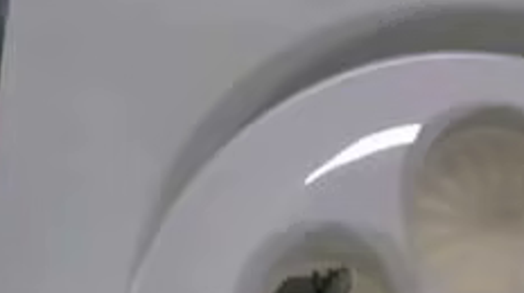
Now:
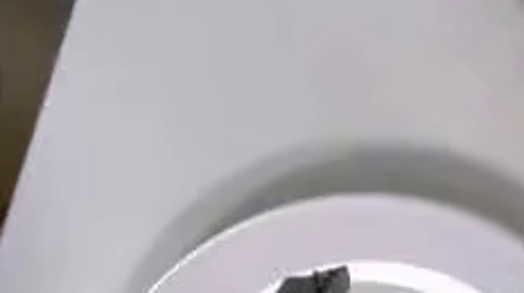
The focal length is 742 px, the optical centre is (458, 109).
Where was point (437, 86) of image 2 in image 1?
out of view
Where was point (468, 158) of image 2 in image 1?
[499, 8]
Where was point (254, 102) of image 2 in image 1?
out of view
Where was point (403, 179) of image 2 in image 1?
[428, 49]
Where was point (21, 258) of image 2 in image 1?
[7, 242]
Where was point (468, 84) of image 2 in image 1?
out of view
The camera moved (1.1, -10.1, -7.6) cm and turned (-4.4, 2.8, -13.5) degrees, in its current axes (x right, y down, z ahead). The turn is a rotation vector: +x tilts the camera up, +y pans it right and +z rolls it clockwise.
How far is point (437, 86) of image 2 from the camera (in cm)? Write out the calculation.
Match in image 1: out of view, so can't triangulate
Depth ≈ 42.5 cm
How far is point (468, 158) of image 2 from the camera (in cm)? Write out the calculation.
Match in image 1: (499, 8)
Lens distortion: small
With the camera's turn undone = (499, 8) rotated by (4.4, -2.8, 13.5) degrees = (493, -42)
Shift in y = -42 − 158 = -200 px
Pixels from centre = -42 − 109 = -151 px
Depth = (focal length × move down − pixels from centre × move ahead) ÷ shift = (742 × (-10.1) − (-151) × (-7.6)) ÷ (-200) = (-7494.2 − 1147.6) ÷ (-200) = -8641.8 ÷ (-200) = 43.2 cm
